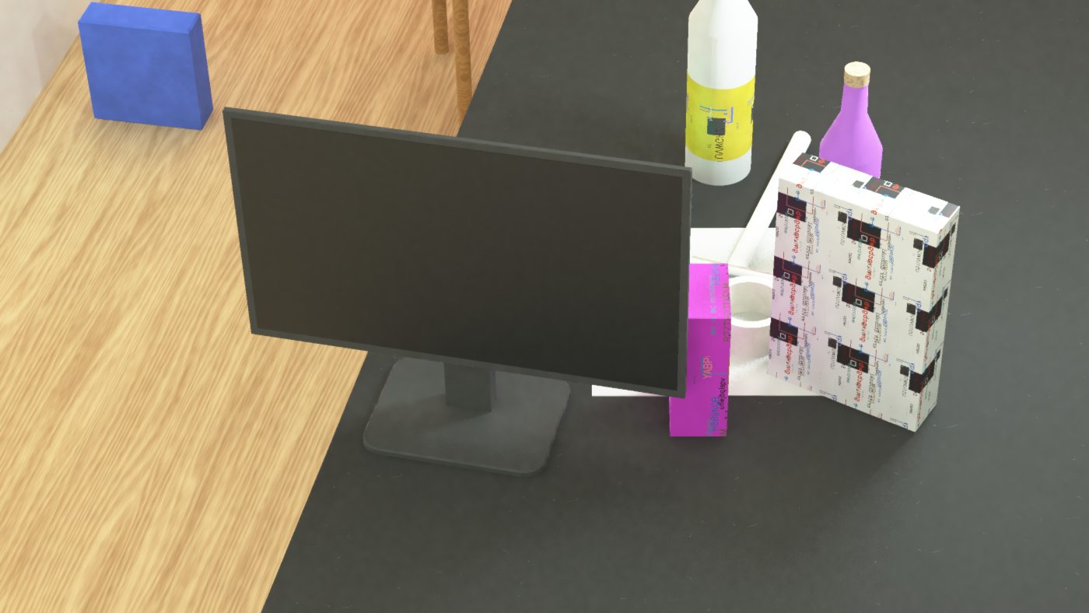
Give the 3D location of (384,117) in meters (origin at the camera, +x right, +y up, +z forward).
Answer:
(-0.302, 0.358, 4.446)

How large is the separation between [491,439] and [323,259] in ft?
0.948

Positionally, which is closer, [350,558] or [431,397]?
[350,558]

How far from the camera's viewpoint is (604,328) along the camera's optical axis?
8.634 feet

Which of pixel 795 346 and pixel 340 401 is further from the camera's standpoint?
pixel 340 401

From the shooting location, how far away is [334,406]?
3826 millimetres

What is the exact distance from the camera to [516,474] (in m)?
2.698

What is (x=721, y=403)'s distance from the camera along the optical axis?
271.1 centimetres

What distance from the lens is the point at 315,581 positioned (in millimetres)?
2581

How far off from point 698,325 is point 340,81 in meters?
2.039

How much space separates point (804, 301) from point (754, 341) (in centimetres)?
13.0

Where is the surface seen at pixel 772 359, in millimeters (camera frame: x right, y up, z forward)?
(272, -64, 2808)

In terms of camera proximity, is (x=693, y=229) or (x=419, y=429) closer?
(x=419, y=429)

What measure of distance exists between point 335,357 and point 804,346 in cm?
132.7

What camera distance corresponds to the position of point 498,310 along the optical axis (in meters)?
2.652

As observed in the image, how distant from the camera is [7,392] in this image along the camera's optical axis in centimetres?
386.6

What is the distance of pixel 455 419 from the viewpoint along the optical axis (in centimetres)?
276.3

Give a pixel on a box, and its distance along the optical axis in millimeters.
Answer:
(705, 355), 2665 millimeters
